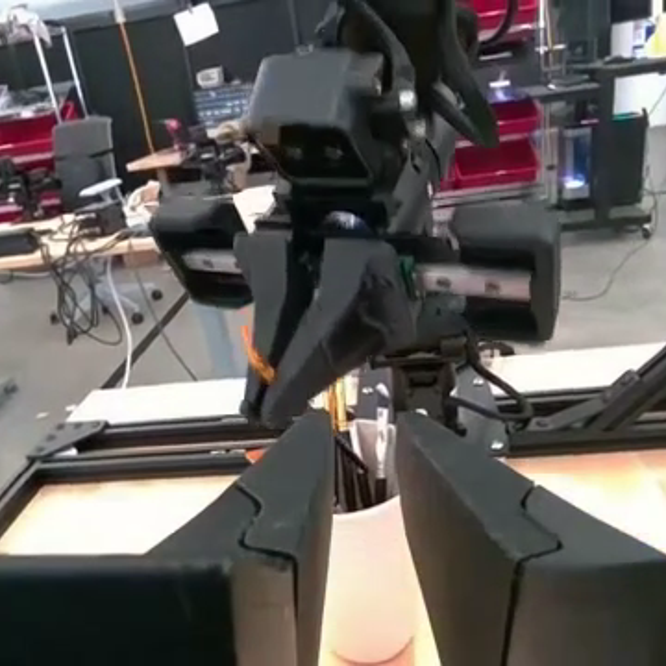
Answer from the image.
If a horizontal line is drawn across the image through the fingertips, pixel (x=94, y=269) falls above it.
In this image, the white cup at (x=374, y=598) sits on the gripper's right.
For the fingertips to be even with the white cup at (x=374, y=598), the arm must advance 6.0 inches.
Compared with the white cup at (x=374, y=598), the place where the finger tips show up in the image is higher.
